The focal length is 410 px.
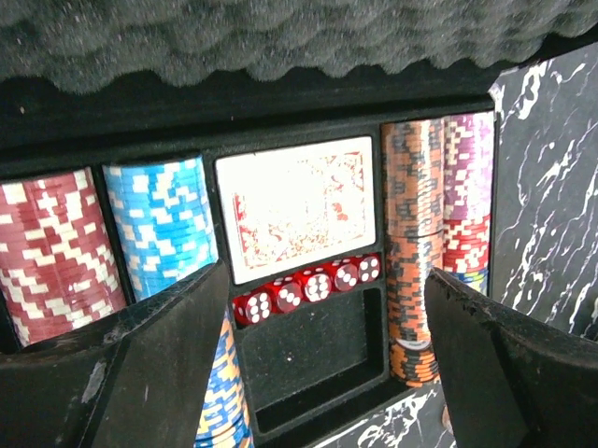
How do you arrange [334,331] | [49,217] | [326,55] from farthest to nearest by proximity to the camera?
[334,331]
[326,55]
[49,217]

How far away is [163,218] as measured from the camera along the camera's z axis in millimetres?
166

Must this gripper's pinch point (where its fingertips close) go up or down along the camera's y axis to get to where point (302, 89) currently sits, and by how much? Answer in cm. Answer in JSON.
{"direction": "up", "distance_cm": 8.1}

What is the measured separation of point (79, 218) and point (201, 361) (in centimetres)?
7.5

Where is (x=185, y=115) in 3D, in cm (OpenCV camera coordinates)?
(-4.6, -4.4, 16.9)

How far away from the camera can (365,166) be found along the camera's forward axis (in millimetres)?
231

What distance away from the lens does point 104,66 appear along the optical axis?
0.140 meters

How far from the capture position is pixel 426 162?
0.223m

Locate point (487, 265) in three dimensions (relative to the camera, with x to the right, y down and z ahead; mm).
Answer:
(132, 29, 272)

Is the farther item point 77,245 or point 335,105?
point 335,105

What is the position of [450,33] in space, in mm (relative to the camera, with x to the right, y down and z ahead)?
(68, -85, 175)

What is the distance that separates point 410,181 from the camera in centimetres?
22.7

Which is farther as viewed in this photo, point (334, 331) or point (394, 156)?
point (334, 331)

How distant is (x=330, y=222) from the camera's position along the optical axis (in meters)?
0.229

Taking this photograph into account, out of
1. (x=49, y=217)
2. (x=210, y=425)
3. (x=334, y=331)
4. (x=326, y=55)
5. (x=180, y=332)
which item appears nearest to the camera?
(x=180, y=332)

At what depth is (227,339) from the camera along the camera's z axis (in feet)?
0.648

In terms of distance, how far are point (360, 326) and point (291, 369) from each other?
0.056 meters

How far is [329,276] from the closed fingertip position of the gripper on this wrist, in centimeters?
9.3

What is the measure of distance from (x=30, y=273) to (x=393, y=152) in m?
0.178

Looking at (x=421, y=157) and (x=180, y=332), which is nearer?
(x=180, y=332)

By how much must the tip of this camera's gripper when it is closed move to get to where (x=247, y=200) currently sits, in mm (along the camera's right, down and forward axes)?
(-34, -31, 54)

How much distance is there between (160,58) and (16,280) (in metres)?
0.095

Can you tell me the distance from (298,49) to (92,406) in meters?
0.142

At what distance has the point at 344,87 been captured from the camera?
196 millimetres

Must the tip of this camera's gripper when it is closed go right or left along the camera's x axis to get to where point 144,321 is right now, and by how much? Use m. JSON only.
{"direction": "left", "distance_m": 0.044}

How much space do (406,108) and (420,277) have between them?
0.101 m

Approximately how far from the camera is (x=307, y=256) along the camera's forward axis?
227 mm
